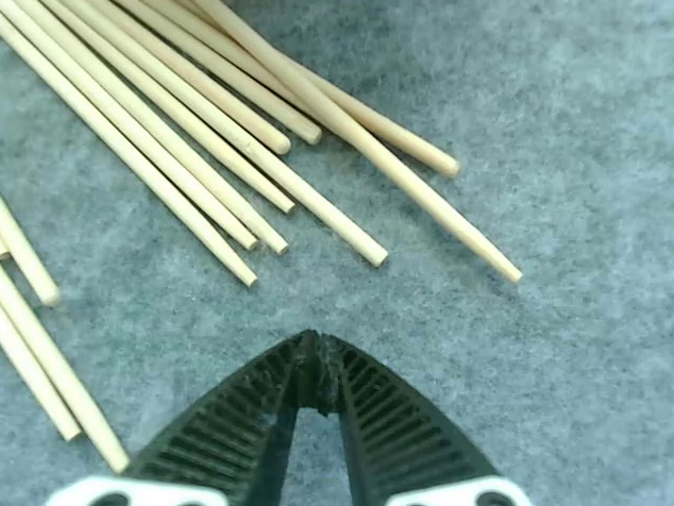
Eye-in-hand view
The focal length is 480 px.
Along the viewing direction, how far away is the spot at (117, 98)? Reply in plain English. Measured from the camera, the spot at (117, 98) is 15.6 centimeters away.
How far does the camera sit from the grey mat located at (551, 157)? Reply in plain English. From where the picture was taken, the grey mat located at (551, 157) is about 14.2 centimeters away.
which of the spot at (474, 88) and the spot at (255, 393) does the camera see from farther away
Reply in plain English. Comparing the spot at (255, 393) and the spot at (474, 88), the more distant object is the spot at (474, 88).
Distance of the grey mat located at (551, 157) relative to the spot at (474, 88)? Reply in plain English. The estimated distance from the grey mat located at (551, 157) to the spot at (474, 88) is 3.2 centimeters.
how far away is the spot at (416, 381) from the spot at (268, 419)
Reply in plain English. Between the spot at (268, 419) and the spot at (416, 381), the distance is 5.5 centimeters.
Estimate the true distance between the spot at (117, 98) and the spot at (548, 408). Reply in plain English. The estimated distance from the spot at (548, 408) to the spot at (117, 98) is 16.0 centimeters.
Please report the distance between the lens and the spot at (548, 408). Reply in plain English. The depth of the spot at (548, 408) is 13.1 centimeters.
Which of the two, the spot at (268, 419) or the spot at (416, 381), is further from the camera? Reply in plain English. Between the spot at (416, 381) and the spot at (268, 419), the one that lies farther from the camera is the spot at (416, 381).
